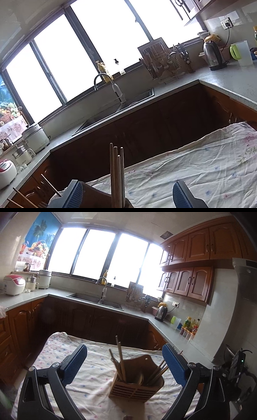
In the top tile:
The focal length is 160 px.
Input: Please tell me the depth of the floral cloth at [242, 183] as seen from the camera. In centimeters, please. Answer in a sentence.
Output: The distance from the camera to the floral cloth at [242, 183] is 25.7 cm.
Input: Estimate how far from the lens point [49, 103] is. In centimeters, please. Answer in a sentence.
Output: Point [49, 103] sits 213.6 cm from the camera.
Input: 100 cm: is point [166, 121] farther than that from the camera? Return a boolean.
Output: true
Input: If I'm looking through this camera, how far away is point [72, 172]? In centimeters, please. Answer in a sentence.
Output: Seen from the camera, point [72, 172] lies at a depth of 143.1 cm.
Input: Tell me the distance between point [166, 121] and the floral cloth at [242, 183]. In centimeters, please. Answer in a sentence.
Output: The Euclidean distance from point [166, 121] to the floral cloth at [242, 183] measures 95.8 cm.
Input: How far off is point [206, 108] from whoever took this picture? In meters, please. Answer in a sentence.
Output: Point [206, 108] is at a depth of 1.135 m.
